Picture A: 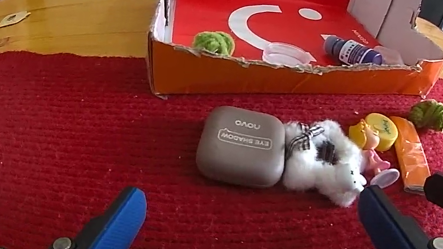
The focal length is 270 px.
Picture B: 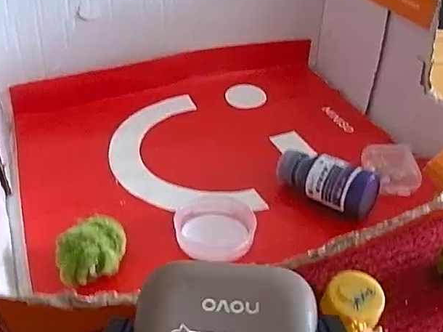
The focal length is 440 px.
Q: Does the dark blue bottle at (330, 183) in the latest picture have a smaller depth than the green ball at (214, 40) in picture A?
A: nope
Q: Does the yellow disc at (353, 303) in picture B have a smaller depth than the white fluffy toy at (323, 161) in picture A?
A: nope
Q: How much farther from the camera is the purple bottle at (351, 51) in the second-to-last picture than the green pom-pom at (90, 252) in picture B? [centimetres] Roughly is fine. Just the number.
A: 5
